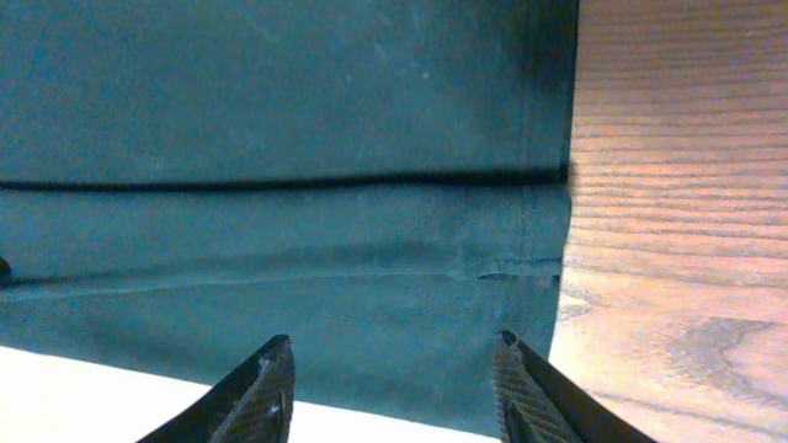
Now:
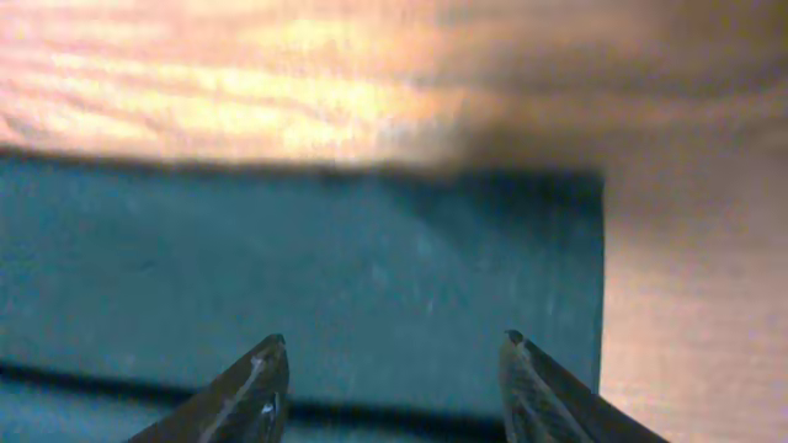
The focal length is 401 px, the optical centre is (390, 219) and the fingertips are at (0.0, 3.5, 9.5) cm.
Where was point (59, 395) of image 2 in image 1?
[99, 200]
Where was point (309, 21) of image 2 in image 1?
out of view
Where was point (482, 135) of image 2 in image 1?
out of view
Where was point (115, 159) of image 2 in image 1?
out of view
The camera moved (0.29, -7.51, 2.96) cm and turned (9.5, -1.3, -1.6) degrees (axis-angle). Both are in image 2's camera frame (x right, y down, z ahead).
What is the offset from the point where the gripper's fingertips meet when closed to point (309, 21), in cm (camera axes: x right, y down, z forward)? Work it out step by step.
Same point in image 1: out of view, so can't triangulate
Depth by eye ≈ 17.0 cm
Right of the camera = (x − centre x) × depth ÷ focal length = (309 − 390) × 17.0 ÷ 401 = -3.4 cm
Down from the camera = (y − centre y) × depth ÷ focal length = (21 − 219) × 17.0 ÷ 401 = -8.4 cm
From the fingertips = (right, down, depth) − fingertips = (-3.4, -8.4, 17.0) − (0.0, 3.5, 9.5) = (-3.4, -11.9, 7.5) cm
Between the fingers? no
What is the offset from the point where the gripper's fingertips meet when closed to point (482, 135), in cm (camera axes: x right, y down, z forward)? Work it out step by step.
Same point in image 1: out of view, so can't triangulate
Depth by eye ≈ 15.8 cm
Right of the camera = (x − centre x) × depth ÷ focal length = (482 − 390) × 15.8 ÷ 401 = 3.6 cm
Down from the camera = (y − centre y) × depth ÷ focal length = (135 − 219) × 15.8 ÷ 401 = -3.3 cm
From the fingertips = (right, down, depth) − fingertips = (3.6, -3.3, 15.8) − (0.0, 3.5, 9.5) = (3.6, -6.8, 6.3) cm
Between the fingers? no
